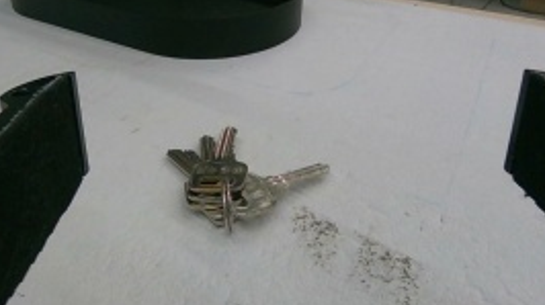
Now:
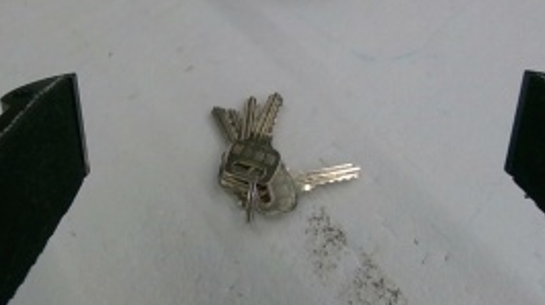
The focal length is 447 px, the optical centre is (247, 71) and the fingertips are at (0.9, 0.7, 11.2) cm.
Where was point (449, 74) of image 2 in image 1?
[382, 91]
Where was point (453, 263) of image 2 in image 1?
[450, 221]
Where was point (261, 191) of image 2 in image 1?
[235, 197]
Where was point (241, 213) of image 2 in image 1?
[219, 231]
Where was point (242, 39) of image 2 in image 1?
[185, 100]
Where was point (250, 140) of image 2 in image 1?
[213, 161]
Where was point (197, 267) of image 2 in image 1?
[182, 291]
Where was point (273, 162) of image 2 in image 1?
[241, 171]
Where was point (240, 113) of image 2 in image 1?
[197, 151]
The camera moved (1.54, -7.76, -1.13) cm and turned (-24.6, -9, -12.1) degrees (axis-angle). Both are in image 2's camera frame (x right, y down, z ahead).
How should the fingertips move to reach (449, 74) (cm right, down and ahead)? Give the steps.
Same point in image 1: (382, 91)
Lens distortion: small
With the camera's turn undone = (382, 91) rotated by (24.6, 9, 12.1) degrees = (489, -73)
Disparity in y = -73 - 74 = -147 px
Pixels from centre = -73 - 71 = -144 px
Depth = (focal length * move down - pixels from centre * move ahead) / disparity = (447 * (-7.76) - (-144) * (-1.13)) / (-147) = (-3468.72 - 162.72) / (-147) = -3631.44 / (-147) = 24.7 cm
Right of the camera = (x - centre x) * depth / focal length = (449 - 247) * 24.7 / 447 = 11.2 cm
Down from the camera = (y - centre y) * depth / focal length = (74 - 71) * 24.7 / 447 = 0.2 cm
From the fingertips = (right, down, depth) - fingertips = (11.2, 0.2, 24.7) - (0.9, 0.7, 11.2) = (10.3, -0.5, 13.5) cm
Between the fingers? no
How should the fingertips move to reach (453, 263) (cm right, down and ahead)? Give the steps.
Same point in image 1: (450, 221)
Lens distortion: small
With the camera's turn undone = (450, 221) rotated by (24.6, 9, 12.1) degrees = (507, 75)
Disparity in y = 75 - 263 = -188 px
Pixels from centre = 75 - 71 = 4 px
Depth = (focal length * move down - pixels from centre * move ahead) / disparity = (447 * (-7.76) - 4 * (-1.13)) / (-188) = (-3468.72 - (-4.52)) / (-188) = -3464.2 / (-188) = 18.4 cm
Right of the camera = (x - centre x) * depth / focal length = (453 - 247) * 18.4 / 447 = 8.5 cm
Down from the camera = (y - centre y) * depth / focal length = (263 - 71) * 18.4 / 447 = 7.9 cm
From the fingertips = (right, down, depth) - fingertips = (8.5, 7.9, 18.4) - (0.9, 0.7, 11.2) = (7.6, 7.2, 7.2) cm
Between the fingers? no
